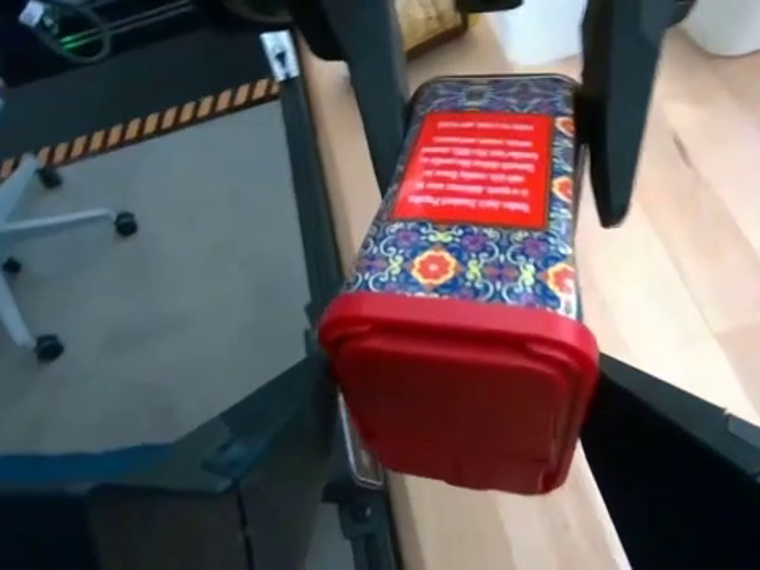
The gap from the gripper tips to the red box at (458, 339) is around 0.032 m.
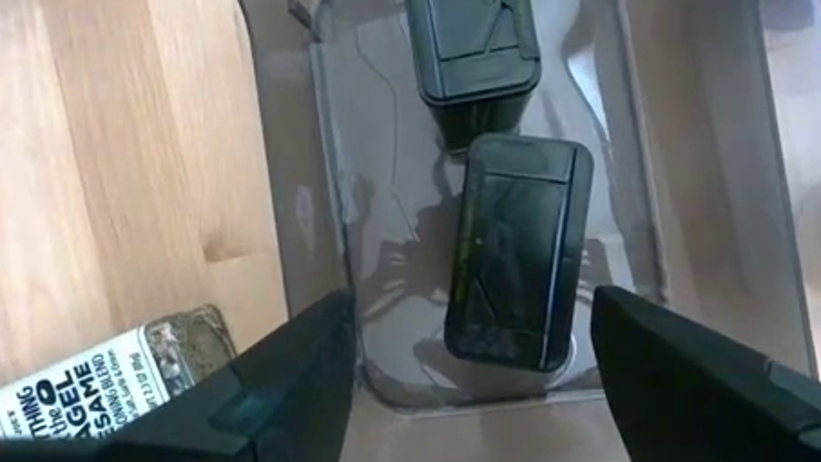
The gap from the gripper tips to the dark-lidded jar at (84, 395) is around 0.161 m.
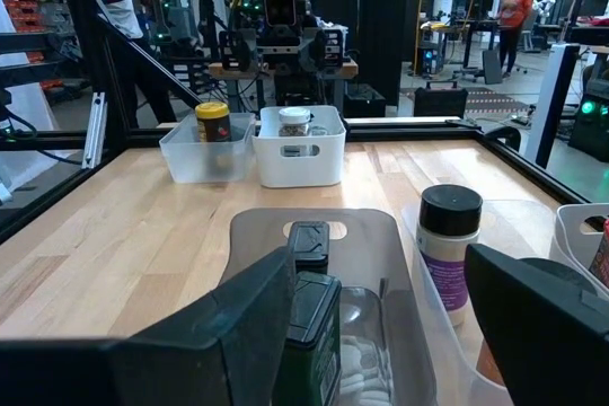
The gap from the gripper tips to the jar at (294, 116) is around 0.430 m.
